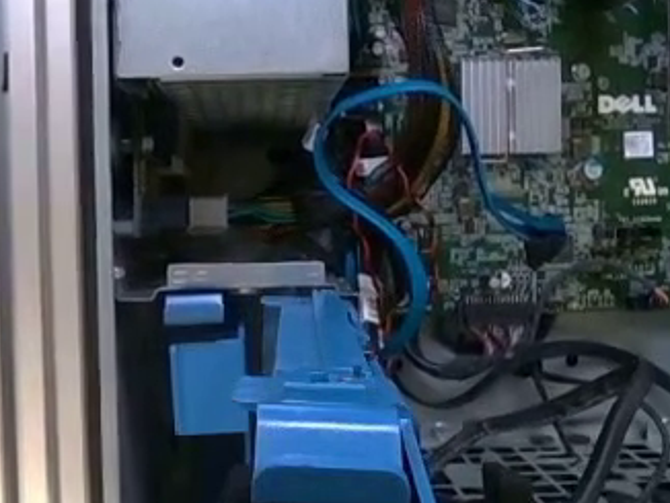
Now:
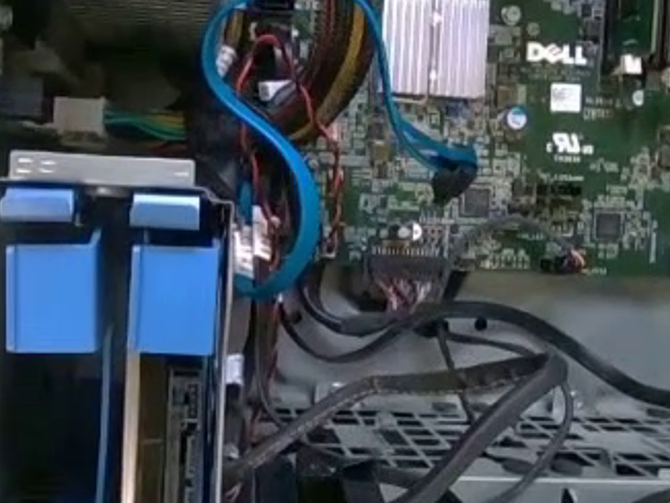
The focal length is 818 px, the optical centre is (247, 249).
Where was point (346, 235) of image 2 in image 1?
[440, 287]
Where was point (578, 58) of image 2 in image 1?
[648, 106]
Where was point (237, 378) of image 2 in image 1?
hidden
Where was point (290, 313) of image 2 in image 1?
[392, 362]
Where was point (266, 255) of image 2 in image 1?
[375, 320]
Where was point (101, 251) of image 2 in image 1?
[246, 342]
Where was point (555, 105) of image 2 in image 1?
[629, 152]
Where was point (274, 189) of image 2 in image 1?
[375, 257]
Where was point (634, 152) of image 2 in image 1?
out of view
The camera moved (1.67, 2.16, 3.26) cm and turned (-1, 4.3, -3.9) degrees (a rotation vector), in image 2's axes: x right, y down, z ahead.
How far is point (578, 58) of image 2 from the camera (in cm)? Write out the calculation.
Same point in image 1: (648, 106)
Lens distortion: small
With the camera's turn undone = (648, 106) rotated by (1, -4.3, 3.9) degrees = (584, 121)
Parallax in y = 121 - 58 = 63 px
Pixels from centre = 121 - 249 = -128 px
Depth = (focal length × move down - pixels from centre × move ahead) / parallax = (818 × 2.16 - (-128) × 3.26) / 63 = (1766.88 - (-417.28)) / 63 = 2184.16 / 63 = 34.7 cm
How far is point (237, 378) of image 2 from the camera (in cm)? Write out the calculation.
Same point in image 1: hidden, so can't triangulate
Estimated depth ≈ 25.1 cm
